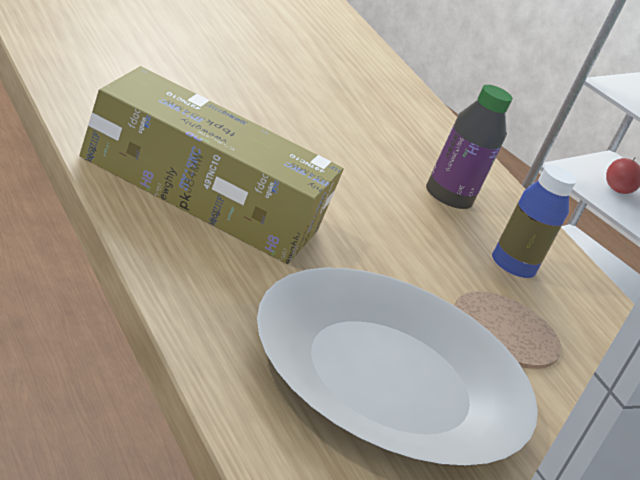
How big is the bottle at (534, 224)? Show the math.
True size: about 10.4 cm
Endpoints: (510, 273), (562, 168)
Size in the image = sqrt((562 - 510)^2 + (273 - 168)^2) = 117 px
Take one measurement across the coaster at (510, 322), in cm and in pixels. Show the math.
True size: about 9.2 cm
Endpoints: (476, 291), (554, 362)
Size in the image = sqrt((554 - 476)^2 + (362 - 291)^2) = 105 px
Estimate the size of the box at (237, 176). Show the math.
True size: about 20.5 cm
Endpoints: (94, 104), (322, 219)
Size in the image = sqrt((322 - 94)^2 + (219 - 104)^2) = 255 px
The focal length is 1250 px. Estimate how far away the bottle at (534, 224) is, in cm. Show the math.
Distance = focal length * true size / size in the image = 1250 * 10.4 / 117 = 111.1 cm
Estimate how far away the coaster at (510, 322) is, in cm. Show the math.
Distance = focal length * true size / size in the image = 1250 * 9.2 / 105 = 109.5 cm
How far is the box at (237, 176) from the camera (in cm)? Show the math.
Distance = focal length * true size / size in the image = 1250 * 20.5 / 255 = 100.5 cm
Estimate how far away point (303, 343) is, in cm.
90.3
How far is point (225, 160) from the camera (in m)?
0.98
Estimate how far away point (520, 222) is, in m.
1.10
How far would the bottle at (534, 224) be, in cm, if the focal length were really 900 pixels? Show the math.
Distance = focal length * true size / size in the image = 900 * 10.4 / 117 = 80.0 cm
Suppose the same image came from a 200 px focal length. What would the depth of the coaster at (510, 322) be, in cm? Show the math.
Distance = focal length * true size / size in the image = 200 * 9.2 / 105 = 17.5 cm
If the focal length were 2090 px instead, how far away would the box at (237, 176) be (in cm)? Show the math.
Distance = focal length * true size / size in the image = 2090 * 20.5 / 255 = 168.0 cm
